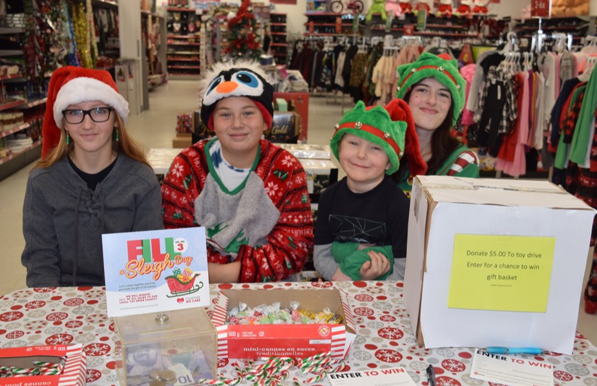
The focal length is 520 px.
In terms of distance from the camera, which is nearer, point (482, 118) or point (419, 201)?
point (419, 201)

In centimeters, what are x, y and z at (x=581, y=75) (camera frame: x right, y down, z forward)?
(216, -89, 400)

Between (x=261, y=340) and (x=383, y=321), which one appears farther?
(x=383, y=321)

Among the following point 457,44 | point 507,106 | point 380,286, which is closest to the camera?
point 380,286

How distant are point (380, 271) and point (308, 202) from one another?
485 mm

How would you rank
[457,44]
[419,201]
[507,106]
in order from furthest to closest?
1. [457,44]
2. [507,106]
3. [419,201]

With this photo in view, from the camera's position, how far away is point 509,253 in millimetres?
1092

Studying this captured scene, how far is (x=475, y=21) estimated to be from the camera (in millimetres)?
12352

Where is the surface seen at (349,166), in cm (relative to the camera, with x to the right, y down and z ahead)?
(17, -9, 178)

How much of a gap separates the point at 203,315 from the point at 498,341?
643 millimetres

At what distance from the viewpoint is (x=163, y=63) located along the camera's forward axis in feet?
52.0

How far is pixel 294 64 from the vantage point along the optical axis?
42.0 feet

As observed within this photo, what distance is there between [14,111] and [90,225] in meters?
4.93

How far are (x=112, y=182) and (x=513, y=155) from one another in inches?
169

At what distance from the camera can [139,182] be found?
72.5 inches

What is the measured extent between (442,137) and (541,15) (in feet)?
16.4

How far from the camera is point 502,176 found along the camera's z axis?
6180 mm

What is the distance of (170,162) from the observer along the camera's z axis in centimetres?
278

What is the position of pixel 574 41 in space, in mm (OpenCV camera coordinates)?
(5083, -2782, 9633)

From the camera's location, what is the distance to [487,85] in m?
5.10

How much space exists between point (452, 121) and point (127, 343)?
172cm

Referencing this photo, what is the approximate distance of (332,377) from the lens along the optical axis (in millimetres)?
1041
